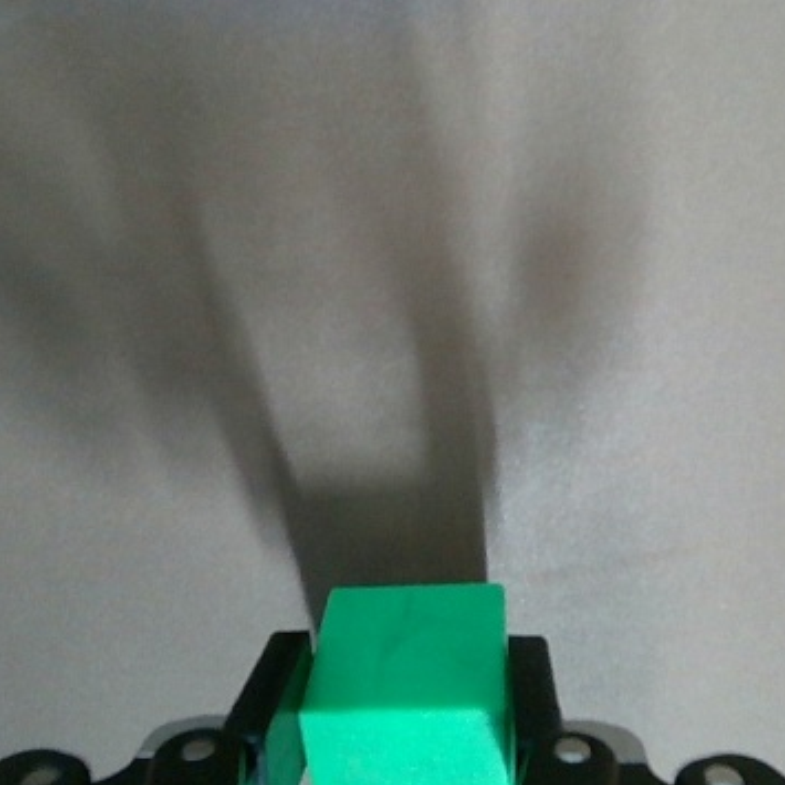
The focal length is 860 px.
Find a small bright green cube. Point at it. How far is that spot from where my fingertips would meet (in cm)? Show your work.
Where the fingertips would meet: at (408, 720), depth: about 16.4 cm
Small bright green cube: at (403, 719), depth: about 13.4 cm
Ahead = object depth - fingertip depth = 13.4 - 16.4 = -3.0 cm
Right of the fingertips: about 0.1 cm
Down from the fingertips: about -1.2 cm
Total distance = sqrt(ahead^2 + right^2 + down^2) = sqrt((-3.0)^2 + 0.1^2 + (-1.2)^2) = 3.2 cm
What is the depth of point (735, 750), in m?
0.22
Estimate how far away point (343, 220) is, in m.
0.16
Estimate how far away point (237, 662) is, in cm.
20.2
